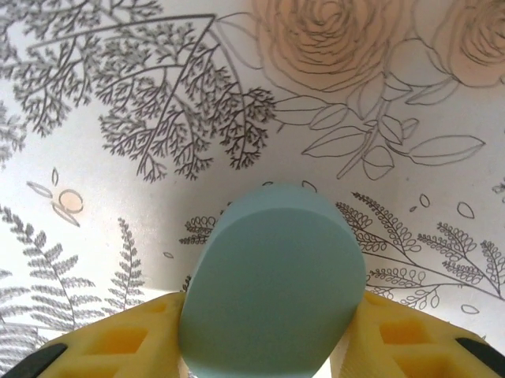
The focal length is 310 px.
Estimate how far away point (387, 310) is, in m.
0.076
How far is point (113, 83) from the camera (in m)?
0.082
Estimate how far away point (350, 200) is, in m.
0.091
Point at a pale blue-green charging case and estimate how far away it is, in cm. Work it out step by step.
Position in the image: (276, 291)
Opposite edges: (199, 262), (349, 322)
Apparent size = √((349 - 199)² + (322 - 262)²) = 162 px
Real size ≈ 4.1 cm
Depth = focal length × real size / apparent size = 310 × 4.1 / 162 = 7.8 cm
